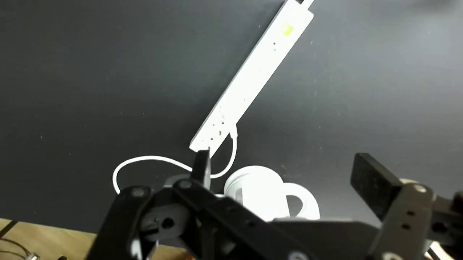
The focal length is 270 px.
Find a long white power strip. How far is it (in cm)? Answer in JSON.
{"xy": [290, 22], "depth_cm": 43.9}
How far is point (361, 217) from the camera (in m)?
0.641
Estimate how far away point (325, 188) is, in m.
0.607
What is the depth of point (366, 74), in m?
0.499
